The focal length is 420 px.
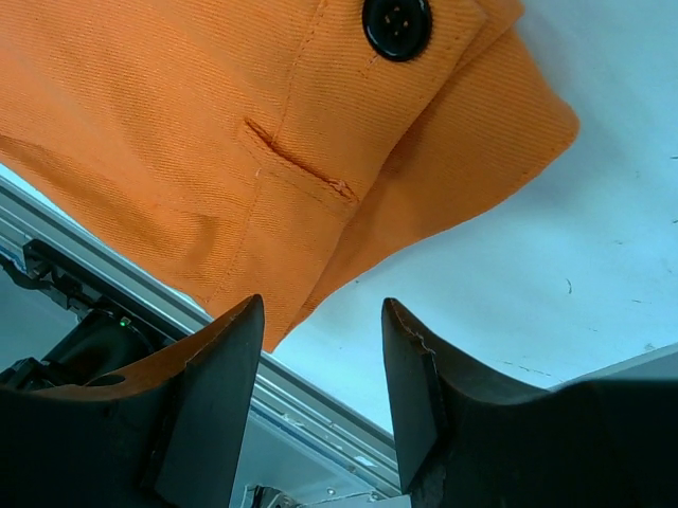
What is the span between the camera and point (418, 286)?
213mm

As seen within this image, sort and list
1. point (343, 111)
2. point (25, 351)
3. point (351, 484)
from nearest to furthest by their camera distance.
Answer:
point (343, 111)
point (351, 484)
point (25, 351)

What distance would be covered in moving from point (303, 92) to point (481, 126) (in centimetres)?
5.9

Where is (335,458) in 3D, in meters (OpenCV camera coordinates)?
(-0.004, 0.193, 0.401)

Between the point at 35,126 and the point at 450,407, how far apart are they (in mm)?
230

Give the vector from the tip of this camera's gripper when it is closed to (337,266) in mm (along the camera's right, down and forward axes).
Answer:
(5, -14, 53)

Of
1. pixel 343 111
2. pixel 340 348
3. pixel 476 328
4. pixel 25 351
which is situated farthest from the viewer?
pixel 25 351

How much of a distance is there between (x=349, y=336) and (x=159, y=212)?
5.24 inches

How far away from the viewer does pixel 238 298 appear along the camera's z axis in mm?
219

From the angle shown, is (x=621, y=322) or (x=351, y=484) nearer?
(x=621, y=322)

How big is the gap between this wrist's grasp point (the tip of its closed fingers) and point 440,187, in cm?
5.9

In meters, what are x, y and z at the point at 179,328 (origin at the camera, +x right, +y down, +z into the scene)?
(-0.133, 0.057, 0.344)

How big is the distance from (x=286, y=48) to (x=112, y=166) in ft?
0.377

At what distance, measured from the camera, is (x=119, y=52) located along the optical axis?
0.161 meters

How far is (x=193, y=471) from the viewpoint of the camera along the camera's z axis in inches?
3.13

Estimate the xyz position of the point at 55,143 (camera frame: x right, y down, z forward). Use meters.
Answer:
(-0.139, -0.057, 0.201)

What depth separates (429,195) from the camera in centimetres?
14.7

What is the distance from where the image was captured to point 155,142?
180 millimetres

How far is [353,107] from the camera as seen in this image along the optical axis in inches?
5.20

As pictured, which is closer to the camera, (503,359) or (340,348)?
(503,359)

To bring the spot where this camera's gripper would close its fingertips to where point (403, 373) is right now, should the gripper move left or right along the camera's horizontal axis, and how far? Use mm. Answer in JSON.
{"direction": "right", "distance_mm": 22}

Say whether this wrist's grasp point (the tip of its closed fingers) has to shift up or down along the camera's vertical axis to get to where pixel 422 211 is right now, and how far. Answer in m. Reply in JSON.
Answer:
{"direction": "up", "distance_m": 0.035}

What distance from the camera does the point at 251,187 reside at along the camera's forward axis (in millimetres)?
183

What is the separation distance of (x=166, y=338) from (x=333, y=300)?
0.180 m

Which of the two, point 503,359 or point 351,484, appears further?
point 351,484

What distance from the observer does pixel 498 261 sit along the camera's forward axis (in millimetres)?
186

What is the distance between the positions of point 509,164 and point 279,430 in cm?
36.2
